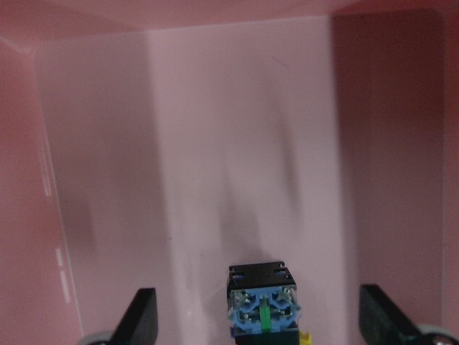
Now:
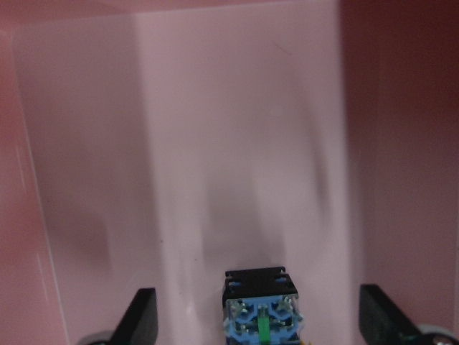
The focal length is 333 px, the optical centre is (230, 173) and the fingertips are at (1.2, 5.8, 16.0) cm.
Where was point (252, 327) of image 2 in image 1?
[254, 316]
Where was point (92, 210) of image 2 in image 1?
[107, 210]
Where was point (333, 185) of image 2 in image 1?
[328, 186]
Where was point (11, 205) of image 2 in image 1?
[33, 205]
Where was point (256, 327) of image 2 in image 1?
[258, 316]
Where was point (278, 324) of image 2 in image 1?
[278, 313]
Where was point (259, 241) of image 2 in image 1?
[260, 238]
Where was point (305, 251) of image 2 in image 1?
[303, 247]
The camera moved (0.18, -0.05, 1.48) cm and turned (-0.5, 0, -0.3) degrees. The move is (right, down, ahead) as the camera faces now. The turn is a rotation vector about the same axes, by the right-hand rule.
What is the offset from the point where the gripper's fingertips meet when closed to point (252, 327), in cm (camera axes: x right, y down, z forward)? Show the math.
Same point in image 1: (254, 316)
Lens distortion: small
Without the rotation = (254, 316) rotated by (0.5, 0, 0.3) degrees = (253, 313)
Disparity in y = 313 − 327 = -14 px
Pixels from centre = 313 − 173 = 140 px
Depth = (focal length × move down − pixels from centre × move ahead) / disparity = (333 × (-0.05) − 140 × 1.48) / (-14) = (-16.65 − 207.2) / (-14) = -223.85 / (-14) = 16.0 cm
Right of the camera = (x − centre x) × depth / focal length = (252 − 230) × 16.0 / 333 = 1.1 cm
Down from the camera = (y − centre y) × depth / focal length = (327 − 173) × 16.0 / 333 = 7.4 cm
Offset = (right, down, depth) − fingertips = (1.1, 7.4, 16.0) − (1.2, 5.8, 16.0) = (-0.1, 1.6, 0.0) cm
Would closing now pinch that exact spot? maybe
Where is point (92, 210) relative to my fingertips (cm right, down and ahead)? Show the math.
Same point in image 1: (107, 210)
Lens distortion: small
Without the rotation = (107, 210) rotated by (0.5, 0, 0.3) degrees = (107, 206)
Disparity in x = 107 − 92 = 15 px
Pixels from centre = 107 − 230 = -123 px
Depth = (focal length × move right − pixels from centre × move ahead) / disparity = (333 × 0.18 − (-123) × 1.48) / 15 = (59.94 − (-182.04)) / 15 = 241.98 / 15 = 16.1 cm
Right of the camera = (x − centre x) × depth / focal length = (92 − 230) × 16.1 / 333 = -6.7 cm
Down from the camera = (y − centre y) × depth / focal length = (210 − 173) × 16.1 / 333 = 1.8 cm
Offset = (right, down, depth) − fingertips = (-6.7, 1.8, 16.1) − (1.2, 5.8, 16.0) = (-7.9, -4.0, 0.1) cm
Would closing now pinch that exact spot? no
